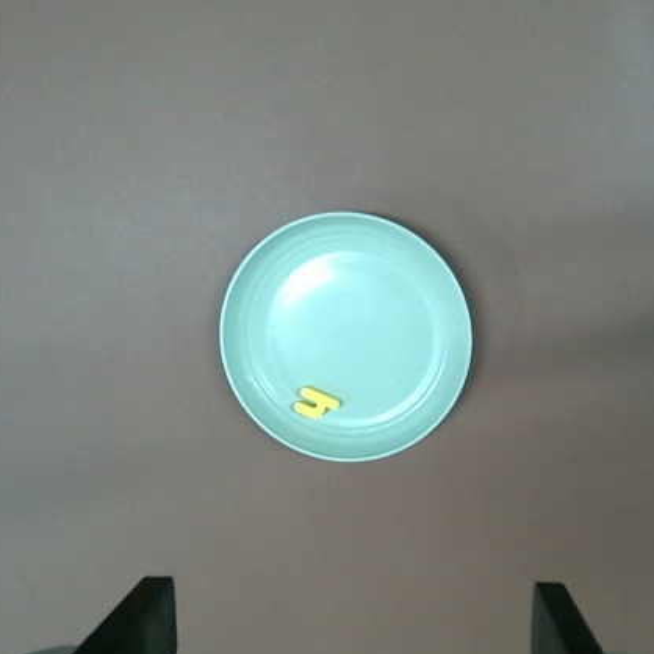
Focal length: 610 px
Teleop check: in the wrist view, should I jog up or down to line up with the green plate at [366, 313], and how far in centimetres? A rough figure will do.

9 up

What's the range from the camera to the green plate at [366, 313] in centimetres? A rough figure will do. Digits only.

49

